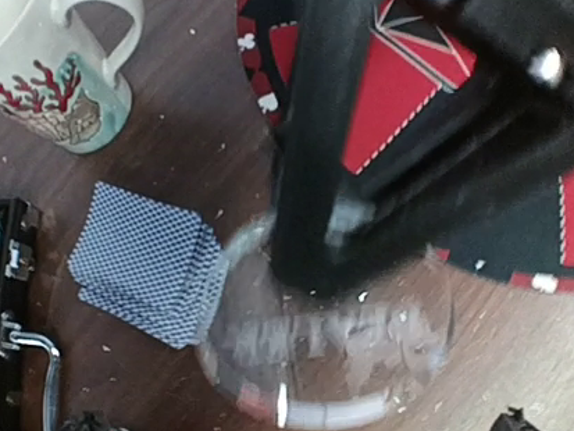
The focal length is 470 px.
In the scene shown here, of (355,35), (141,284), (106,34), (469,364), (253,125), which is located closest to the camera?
(355,35)

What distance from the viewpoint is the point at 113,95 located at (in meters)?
0.315

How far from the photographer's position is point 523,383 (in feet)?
0.777

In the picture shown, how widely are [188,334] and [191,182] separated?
10.6cm

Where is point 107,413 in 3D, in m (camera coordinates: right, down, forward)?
(-0.121, 0.133, 0.280)

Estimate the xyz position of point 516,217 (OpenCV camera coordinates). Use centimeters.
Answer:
(14.0, 0.2, 26.3)

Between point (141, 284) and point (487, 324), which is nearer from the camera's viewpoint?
point (487, 324)

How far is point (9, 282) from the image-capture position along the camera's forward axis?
11.56 inches

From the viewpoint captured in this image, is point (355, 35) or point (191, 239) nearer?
point (355, 35)

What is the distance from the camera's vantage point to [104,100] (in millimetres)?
306

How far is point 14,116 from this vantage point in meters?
0.267

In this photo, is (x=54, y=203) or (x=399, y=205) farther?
(x=54, y=203)

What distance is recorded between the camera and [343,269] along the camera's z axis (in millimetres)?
92

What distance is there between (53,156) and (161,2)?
16.3cm

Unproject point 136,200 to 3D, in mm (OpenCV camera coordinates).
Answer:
(-95, -9, 285)

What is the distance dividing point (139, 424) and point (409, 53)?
31.1cm

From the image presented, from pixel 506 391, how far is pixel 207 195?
0.225 metres

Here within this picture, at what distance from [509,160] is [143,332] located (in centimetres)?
26.9

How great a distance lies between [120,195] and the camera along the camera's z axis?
0.950 feet

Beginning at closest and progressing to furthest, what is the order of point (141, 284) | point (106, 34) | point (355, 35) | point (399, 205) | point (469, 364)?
point (355, 35) < point (399, 205) < point (469, 364) < point (141, 284) < point (106, 34)

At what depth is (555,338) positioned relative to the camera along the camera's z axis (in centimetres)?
24.0

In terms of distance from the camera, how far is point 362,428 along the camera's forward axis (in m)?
0.249

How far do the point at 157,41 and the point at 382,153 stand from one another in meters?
0.210
